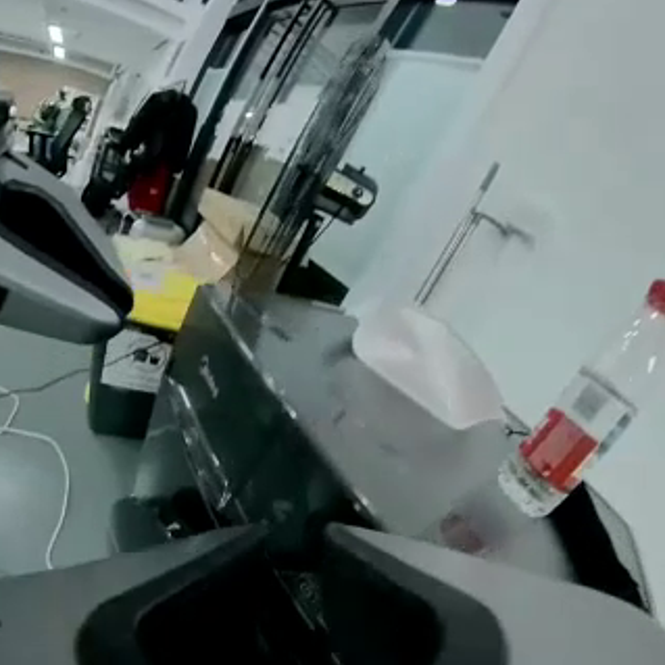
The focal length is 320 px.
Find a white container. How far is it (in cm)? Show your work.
Position in the image: (434, 365)
Endpoints: (363, 315), (505, 418)
Span in the image = sqrt((505 - 363)^2 + (418 - 315)^2) = 175 px
Real span ≈ 18.9 cm
Depth = focal length * real span / span in the image = 320 * 18.9 / 175 = 34.6 cm
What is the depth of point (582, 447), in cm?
20.2
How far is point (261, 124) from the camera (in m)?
1.97
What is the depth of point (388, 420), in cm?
26.2
